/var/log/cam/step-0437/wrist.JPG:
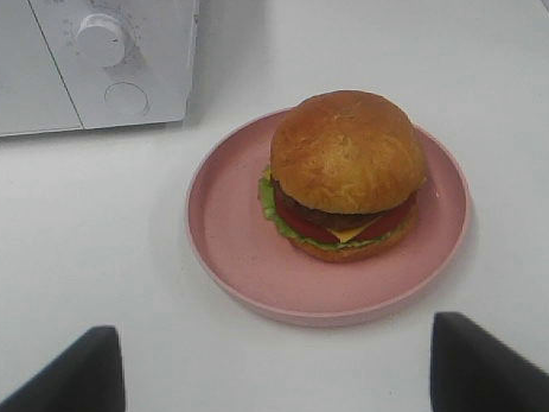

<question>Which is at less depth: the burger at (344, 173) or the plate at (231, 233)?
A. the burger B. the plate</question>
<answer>A. the burger</answer>
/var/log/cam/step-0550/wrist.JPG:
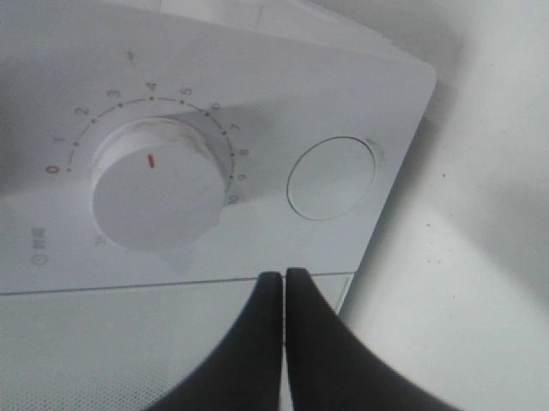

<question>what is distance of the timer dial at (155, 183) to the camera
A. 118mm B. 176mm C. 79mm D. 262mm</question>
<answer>A. 118mm</answer>
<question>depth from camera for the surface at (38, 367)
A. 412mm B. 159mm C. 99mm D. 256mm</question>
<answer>B. 159mm</answer>
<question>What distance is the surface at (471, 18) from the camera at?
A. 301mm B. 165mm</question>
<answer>B. 165mm</answer>
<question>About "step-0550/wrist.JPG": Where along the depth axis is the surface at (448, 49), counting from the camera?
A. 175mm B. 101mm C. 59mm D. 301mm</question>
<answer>A. 175mm</answer>
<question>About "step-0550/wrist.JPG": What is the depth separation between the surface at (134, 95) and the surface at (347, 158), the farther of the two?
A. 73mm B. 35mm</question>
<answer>B. 35mm</answer>
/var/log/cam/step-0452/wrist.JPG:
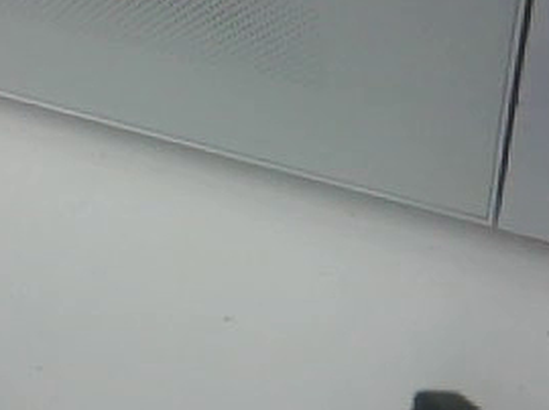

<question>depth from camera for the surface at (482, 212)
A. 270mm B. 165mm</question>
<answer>A. 270mm</answer>
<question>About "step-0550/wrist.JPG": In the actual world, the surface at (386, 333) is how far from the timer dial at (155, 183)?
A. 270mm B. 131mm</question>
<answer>B. 131mm</answer>
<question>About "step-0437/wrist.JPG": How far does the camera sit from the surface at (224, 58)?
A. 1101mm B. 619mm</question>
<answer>B. 619mm</answer>
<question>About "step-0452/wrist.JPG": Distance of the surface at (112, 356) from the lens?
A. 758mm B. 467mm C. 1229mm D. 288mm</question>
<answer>D. 288mm</answer>
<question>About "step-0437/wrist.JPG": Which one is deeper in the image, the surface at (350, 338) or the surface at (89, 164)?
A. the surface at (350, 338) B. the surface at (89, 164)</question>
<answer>B. the surface at (89, 164)</answer>
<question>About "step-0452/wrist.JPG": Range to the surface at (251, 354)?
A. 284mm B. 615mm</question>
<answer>A. 284mm</answer>
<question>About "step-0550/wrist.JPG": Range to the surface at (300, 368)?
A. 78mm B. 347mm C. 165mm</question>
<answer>A. 78mm</answer>
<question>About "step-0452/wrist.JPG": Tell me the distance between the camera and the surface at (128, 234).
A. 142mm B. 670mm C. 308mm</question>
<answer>C. 308mm</answer>
